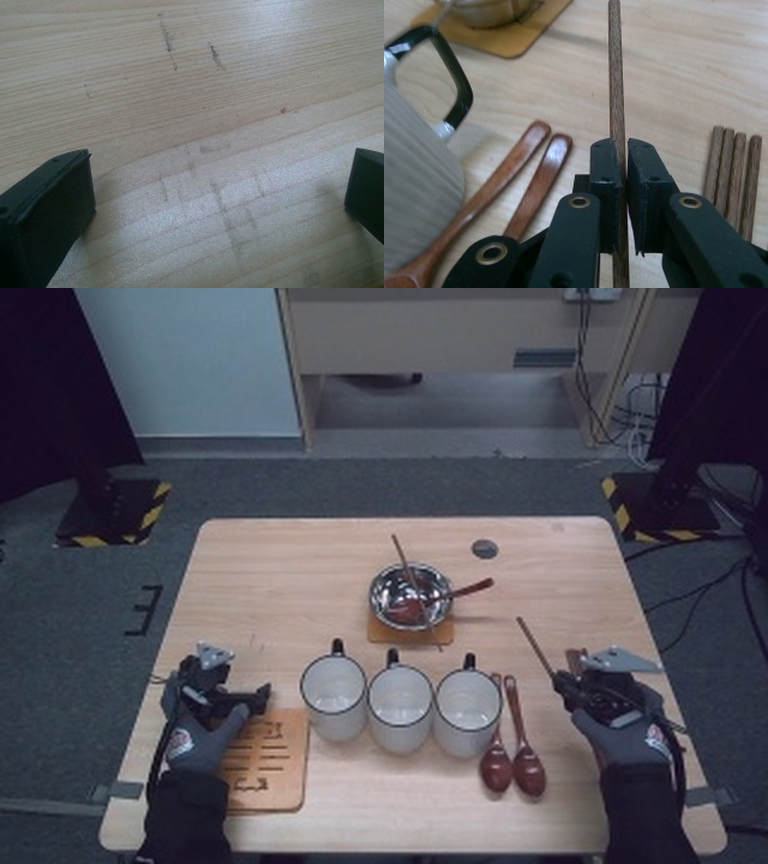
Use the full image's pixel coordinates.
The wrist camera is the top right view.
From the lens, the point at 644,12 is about 26.9 cm away.
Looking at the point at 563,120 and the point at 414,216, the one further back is the point at 563,120.
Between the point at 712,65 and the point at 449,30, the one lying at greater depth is the point at 449,30.
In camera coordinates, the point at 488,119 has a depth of 21.1 cm.
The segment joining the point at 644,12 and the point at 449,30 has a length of 20.2 cm.
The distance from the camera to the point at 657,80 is 21.5 cm.
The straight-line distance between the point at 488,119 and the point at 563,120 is 5.9 cm.
